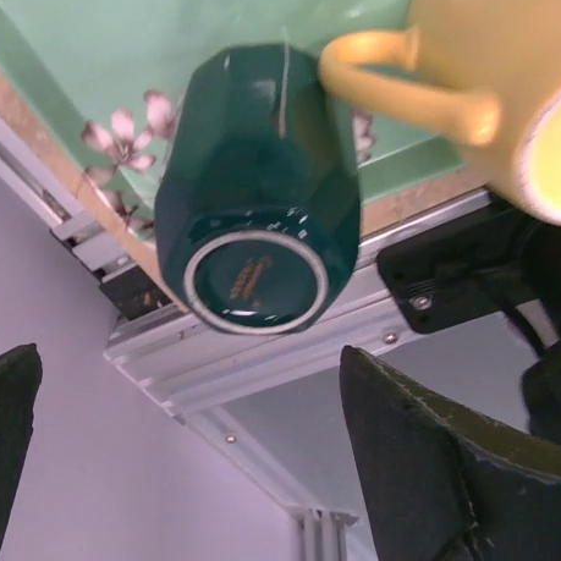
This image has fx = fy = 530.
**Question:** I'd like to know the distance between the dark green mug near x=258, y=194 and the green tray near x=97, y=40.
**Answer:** 13.1 centimeters

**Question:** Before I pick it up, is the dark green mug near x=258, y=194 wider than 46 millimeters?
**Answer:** Yes

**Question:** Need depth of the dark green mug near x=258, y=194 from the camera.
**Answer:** 16.0 centimeters

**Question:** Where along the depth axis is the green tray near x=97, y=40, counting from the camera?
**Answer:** 23.7 centimeters

